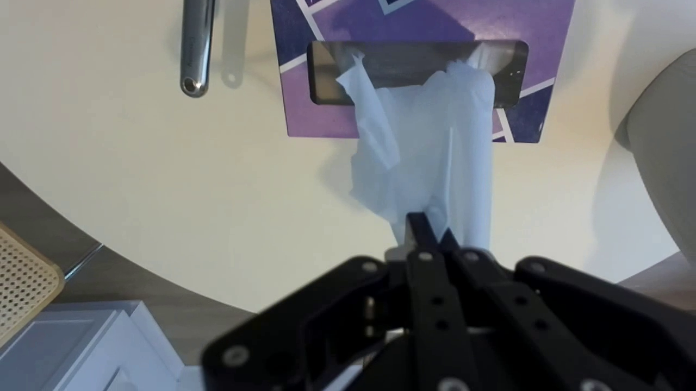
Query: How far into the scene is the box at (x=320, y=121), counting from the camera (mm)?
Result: Roughly 362mm.
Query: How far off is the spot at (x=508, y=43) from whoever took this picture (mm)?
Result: 307mm from the camera.
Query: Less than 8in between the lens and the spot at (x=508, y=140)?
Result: No
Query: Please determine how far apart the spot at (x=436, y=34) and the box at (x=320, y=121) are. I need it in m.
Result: Approximately 0.122m.
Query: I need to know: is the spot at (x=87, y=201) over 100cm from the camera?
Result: No
